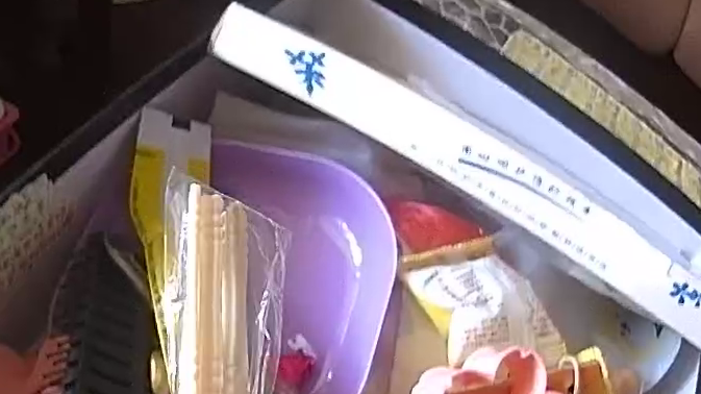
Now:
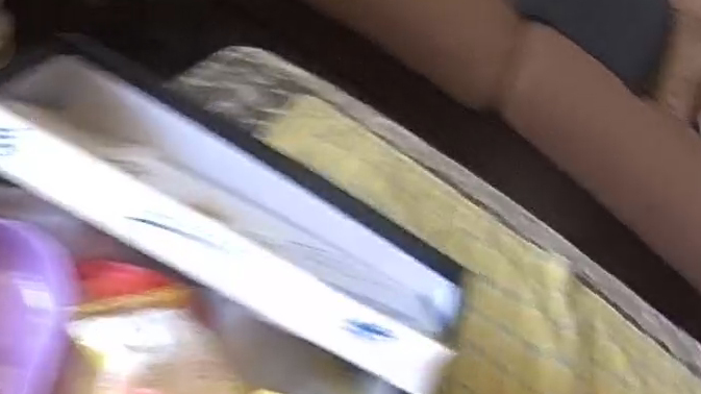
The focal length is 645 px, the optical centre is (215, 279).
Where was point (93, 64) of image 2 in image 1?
out of view
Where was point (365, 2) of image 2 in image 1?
out of view
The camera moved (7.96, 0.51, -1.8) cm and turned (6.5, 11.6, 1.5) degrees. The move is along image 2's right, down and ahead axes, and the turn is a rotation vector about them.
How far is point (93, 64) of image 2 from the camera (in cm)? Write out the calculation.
Same point in image 1: out of view, so can't triangulate
Depth by eye ≈ 37.4 cm
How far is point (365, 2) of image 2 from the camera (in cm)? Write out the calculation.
Same point in image 1: out of view, so can't triangulate
Depth by eye ≈ 103.4 cm
